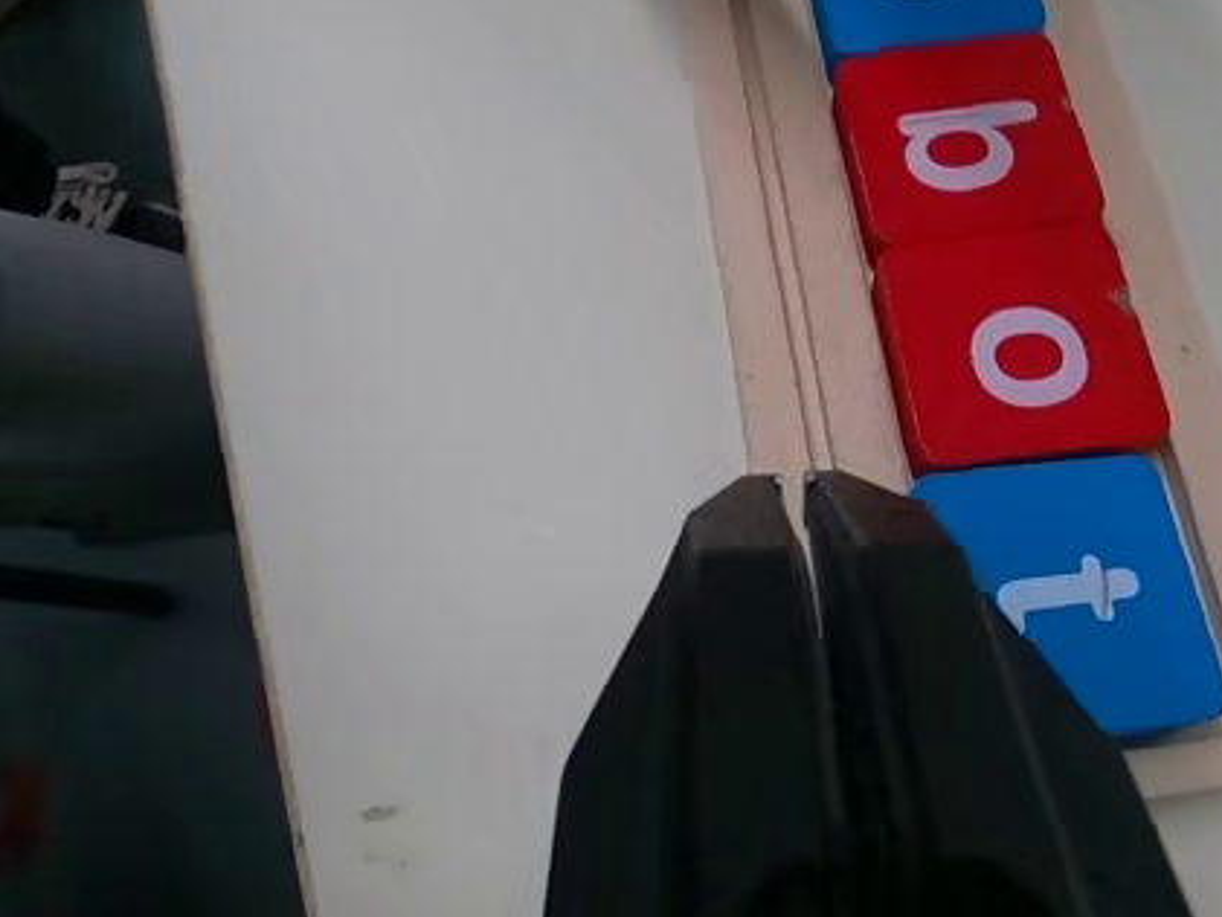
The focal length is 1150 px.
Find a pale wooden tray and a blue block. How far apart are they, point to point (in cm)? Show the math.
Pale wooden tray: at (799, 311), depth ≈ 14.2 cm
Blue block: at (1072, 544), depth ≈ 12.4 cm
Offset across the image ≈ 3.8 cm
Depth offset = 14.2 − 12.4 = 1.8 cm
Straight-line distance = √(offset across the image² + depth offset²) = √(3.8² + 1.8²) = 4.2 cm
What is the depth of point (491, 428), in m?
0.14
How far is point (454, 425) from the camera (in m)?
0.15
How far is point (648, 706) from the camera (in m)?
0.07
